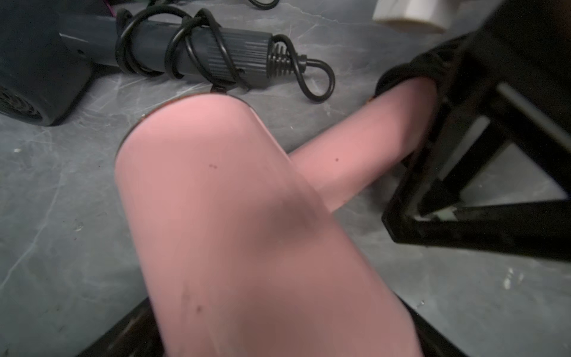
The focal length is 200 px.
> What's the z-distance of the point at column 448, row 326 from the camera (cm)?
Maybe 10.3 centimeters.
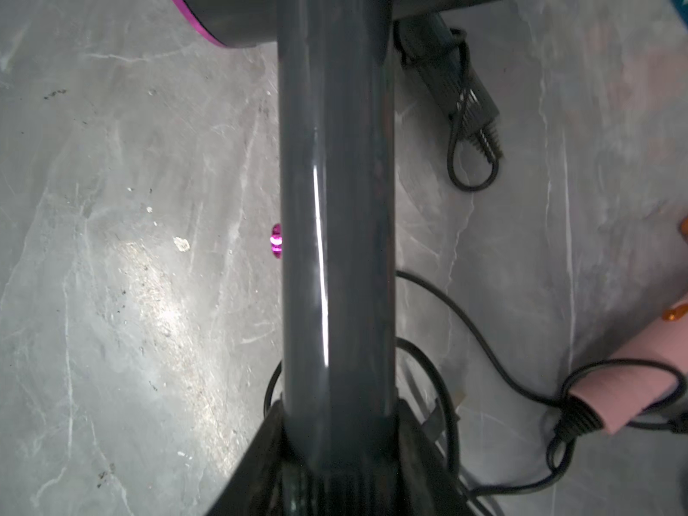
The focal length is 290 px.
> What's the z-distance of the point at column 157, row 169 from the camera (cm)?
Maybe 22.8 centimeters.
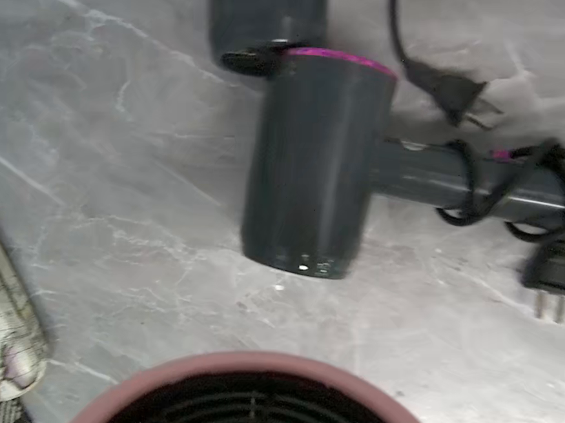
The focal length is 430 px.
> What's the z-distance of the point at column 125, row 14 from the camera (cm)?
Maybe 32.2 centimeters.
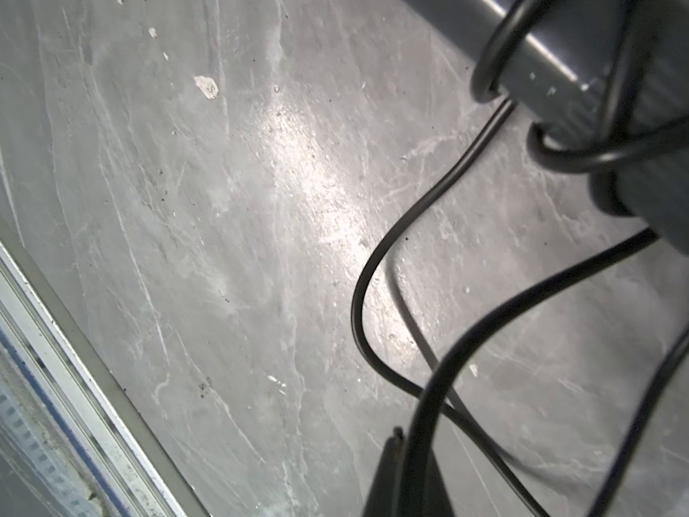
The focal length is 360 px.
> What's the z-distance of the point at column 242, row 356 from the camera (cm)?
Maybe 22.1 centimeters.
